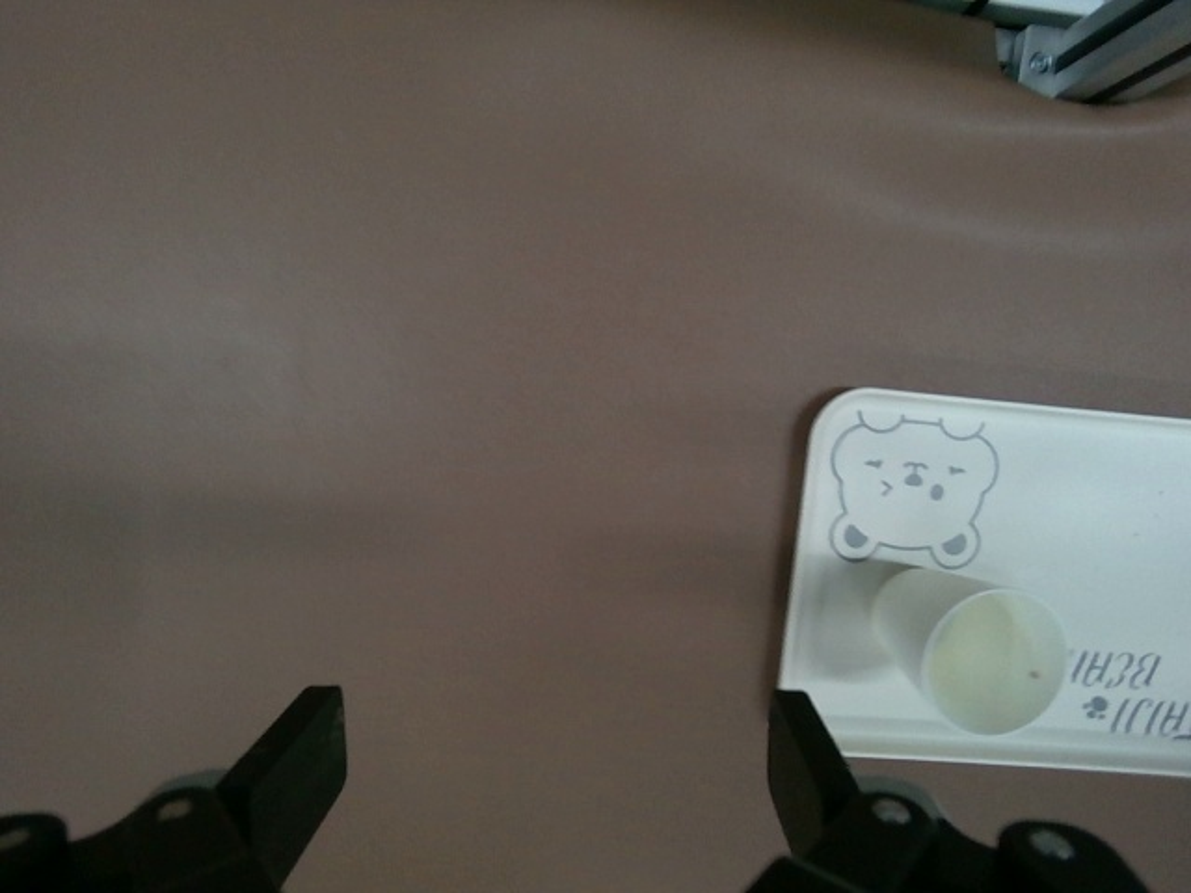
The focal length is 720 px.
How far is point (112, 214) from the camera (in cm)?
39.2
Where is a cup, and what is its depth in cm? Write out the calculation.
Pixel: (950, 637)
Endpoints: (947, 718), (982, 583)
Size in pixels = √((982 - 947)² + (718 - 583)²) = 139 px
Physical size ≈ 7.0 cm
Distance = focal length · physical size / size in pixels = 720 · 7.0 / 139 = 36.3 cm
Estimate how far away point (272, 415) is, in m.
0.406
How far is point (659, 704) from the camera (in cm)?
43.3
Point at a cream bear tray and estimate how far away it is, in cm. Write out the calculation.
Pixel: (1056, 503)
Endpoints: (983, 761), (1004, 404)
Size in pixels = √((1004 - 983)² + (761 - 404)²) = 358 px
Physical size ≈ 22.1 cm
Distance = focal length · physical size / size in pixels = 720 · 22.1 / 358 = 44.4 cm
